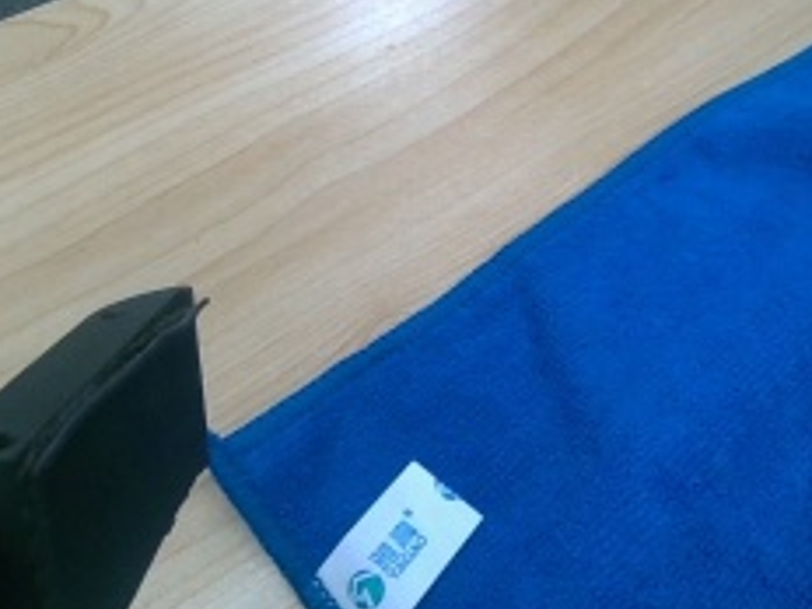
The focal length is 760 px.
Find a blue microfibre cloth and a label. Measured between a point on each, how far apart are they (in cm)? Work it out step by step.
Blue microfibre cloth: pixel (684, 565), depth ≈ 16.6 cm
Label: pixel (390, 558), depth ≈ 16.3 cm
Difference across the image ≈ 6.4 cm
Depth difference = 16.6 - 16.3 = 0.3 cm
Distance = √(difference across the image² + depth difference²) = √(6.4² + 0.3²) = 6.4 cm
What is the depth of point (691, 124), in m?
0.238
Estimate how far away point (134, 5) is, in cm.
26.0
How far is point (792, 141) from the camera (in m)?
0.236
